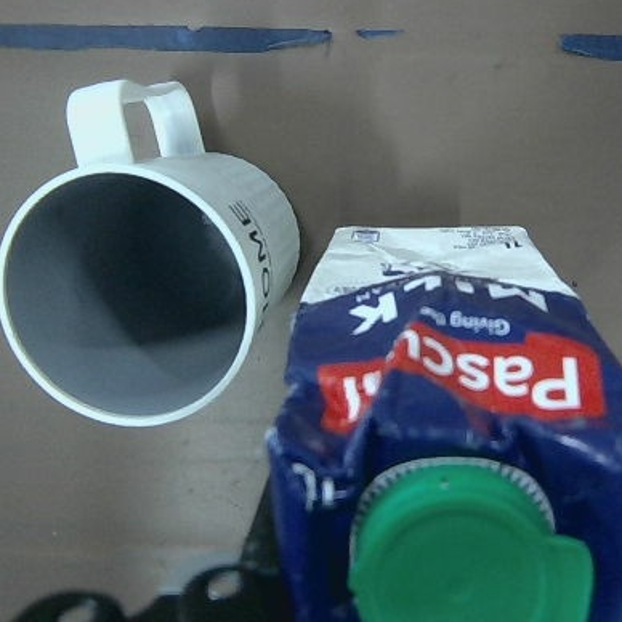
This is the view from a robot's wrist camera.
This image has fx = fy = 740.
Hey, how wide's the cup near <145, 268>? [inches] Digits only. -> 3.0
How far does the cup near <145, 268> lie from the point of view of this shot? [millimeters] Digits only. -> 307
